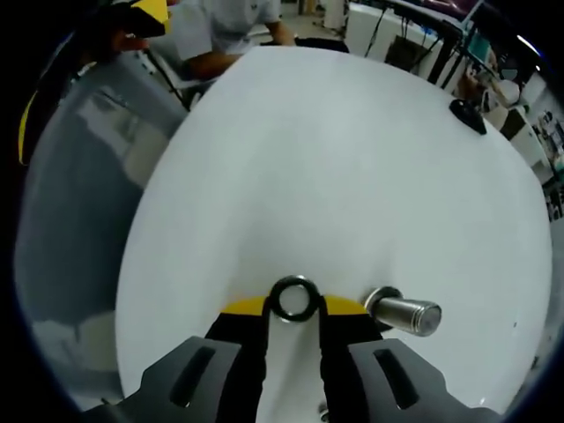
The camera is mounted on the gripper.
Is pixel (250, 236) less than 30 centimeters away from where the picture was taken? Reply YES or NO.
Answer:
YES
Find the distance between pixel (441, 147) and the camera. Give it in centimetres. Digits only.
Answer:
17.4
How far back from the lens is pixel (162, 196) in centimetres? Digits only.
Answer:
16.0
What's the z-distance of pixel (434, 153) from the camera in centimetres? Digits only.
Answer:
17.0
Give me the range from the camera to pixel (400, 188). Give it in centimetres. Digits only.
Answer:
15.5
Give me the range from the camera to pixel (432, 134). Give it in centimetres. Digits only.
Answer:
18.1
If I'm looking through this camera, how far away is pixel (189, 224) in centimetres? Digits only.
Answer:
14.9
